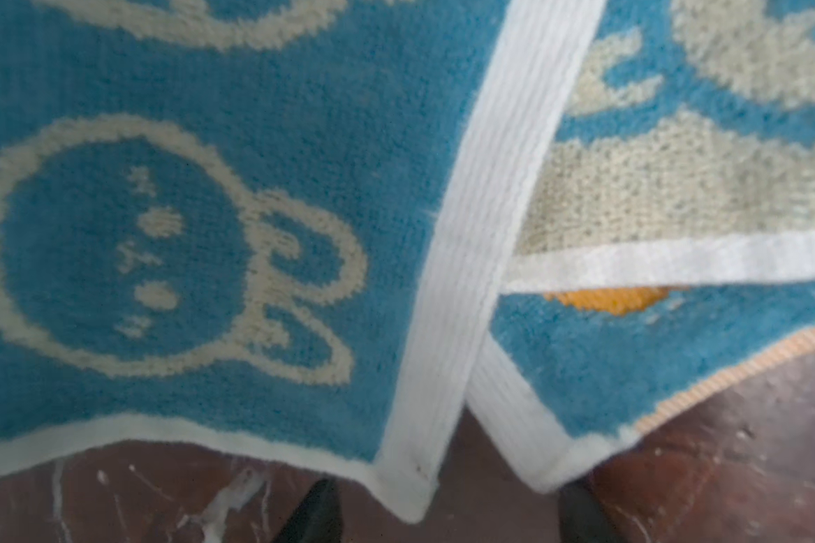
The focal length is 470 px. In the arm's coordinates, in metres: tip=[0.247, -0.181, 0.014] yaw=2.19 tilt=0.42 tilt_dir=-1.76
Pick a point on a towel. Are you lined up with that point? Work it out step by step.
Towel: at (148, 113)
Going straight down, the gripper lands at: (460, 479)
Gap right in the image ≈ -0.047 m
Gap up in the image ≈ 0.072 m
Image right, in the arm's axes = (cos(yaw), sin(yaw)) = (cos(2.19), sin(2.19)) = (-0.580, 0.814)
Image up, in the arm's axes = (-sin(yaw), cos(yaw)) = (-0.814, -0.580)
Move = gap right × image right + gap up × image up = -0.047 × (-0.580, 0.814) + 0.072 × (-0.814, -0.580) = (-0.031, -0.080) m
Goal = tip + move = (0.247, -0.181) + (-0.031, -0.080) = (0.216, -0.261) m
Distance to move = √((-0.031)² + (-0.080)²) = 0.086 m
Lined up (within 0.02 m)? 0.086 ≥ 0.02, so no
